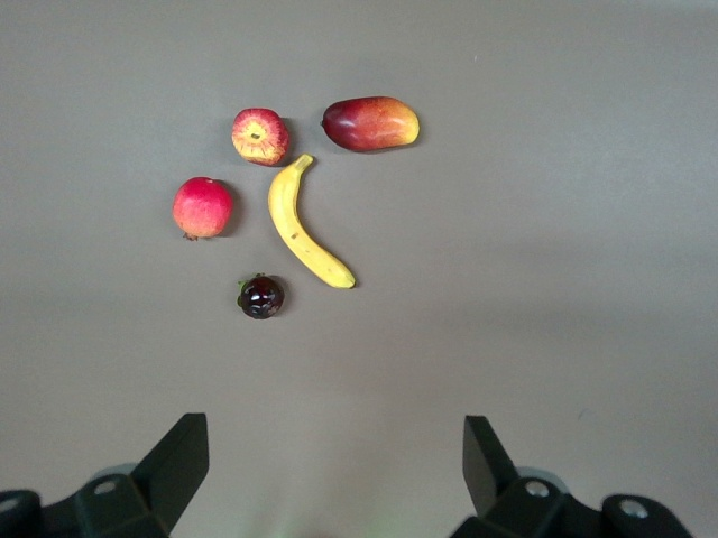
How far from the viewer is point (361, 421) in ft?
2.186

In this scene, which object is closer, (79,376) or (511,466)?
(511,466)

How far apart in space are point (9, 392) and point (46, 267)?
0.733ft

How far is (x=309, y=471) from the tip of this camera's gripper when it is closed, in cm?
58.5

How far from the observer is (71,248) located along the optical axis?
2.106 feet

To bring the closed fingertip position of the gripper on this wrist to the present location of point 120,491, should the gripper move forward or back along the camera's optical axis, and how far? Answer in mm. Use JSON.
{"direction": "back", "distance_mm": 62}

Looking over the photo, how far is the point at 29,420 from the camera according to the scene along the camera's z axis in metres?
0.698

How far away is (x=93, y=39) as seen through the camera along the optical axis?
58.7cm

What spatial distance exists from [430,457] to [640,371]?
0.334 m

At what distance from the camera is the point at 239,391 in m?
0.669

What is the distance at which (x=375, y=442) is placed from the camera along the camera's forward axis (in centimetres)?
67.1

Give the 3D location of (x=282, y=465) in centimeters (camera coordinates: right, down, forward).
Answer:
(-12.8, 30.5, 68.7)

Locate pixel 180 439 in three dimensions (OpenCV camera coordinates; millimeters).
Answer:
(-55, 50, 129)

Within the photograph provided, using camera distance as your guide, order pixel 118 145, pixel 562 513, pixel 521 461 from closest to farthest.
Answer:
1. pixel 562 513
2. pixel 118 145
3. pixel 521 461

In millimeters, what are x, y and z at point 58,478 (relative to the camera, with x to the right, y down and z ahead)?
(-503, 339, 715)

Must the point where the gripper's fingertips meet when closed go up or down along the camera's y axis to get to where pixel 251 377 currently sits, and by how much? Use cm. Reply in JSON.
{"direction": "down", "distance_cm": 9.6}

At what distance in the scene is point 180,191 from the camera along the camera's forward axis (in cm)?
55.8

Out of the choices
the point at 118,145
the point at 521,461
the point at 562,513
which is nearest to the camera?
the point at 562,513

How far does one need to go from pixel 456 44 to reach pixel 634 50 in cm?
22.7

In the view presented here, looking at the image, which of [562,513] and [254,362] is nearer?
[562,513]

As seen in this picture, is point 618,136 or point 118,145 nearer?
point 618,136

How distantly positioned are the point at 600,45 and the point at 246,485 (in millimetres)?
819

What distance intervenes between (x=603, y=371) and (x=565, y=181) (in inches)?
11.10

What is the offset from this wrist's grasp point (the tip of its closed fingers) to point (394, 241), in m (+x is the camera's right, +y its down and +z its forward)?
(0.055, -0.108, 0.450)

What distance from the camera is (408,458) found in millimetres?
673

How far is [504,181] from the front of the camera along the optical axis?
1.936ft

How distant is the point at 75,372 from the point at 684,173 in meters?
0.933
